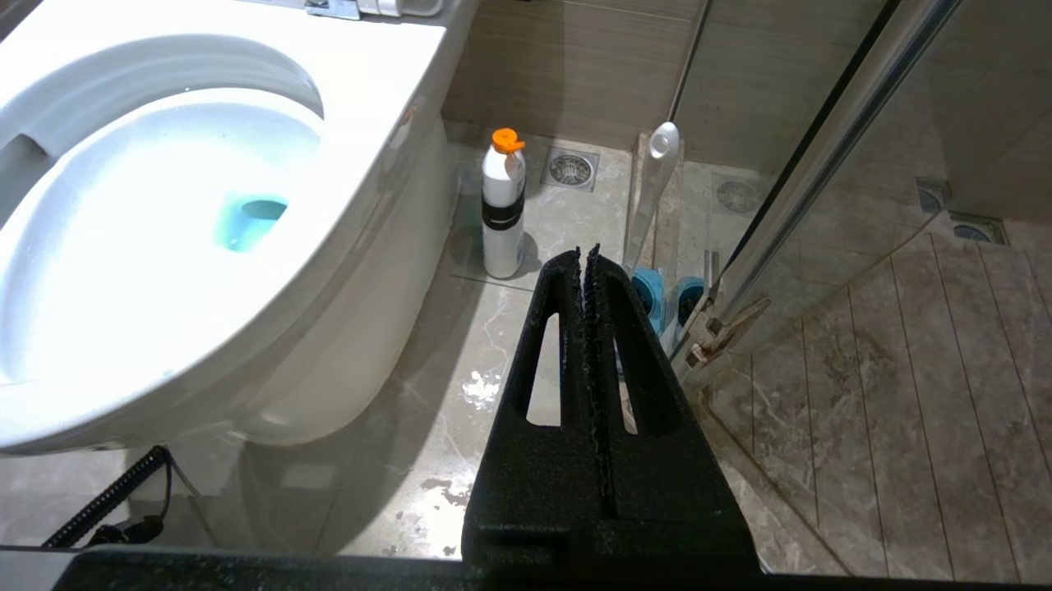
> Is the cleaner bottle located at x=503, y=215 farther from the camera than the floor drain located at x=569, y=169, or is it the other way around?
The floor drain
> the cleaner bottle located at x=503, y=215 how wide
Approximately 6.1 centimeters
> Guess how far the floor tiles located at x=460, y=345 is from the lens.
Approximately 80.5 centimeters
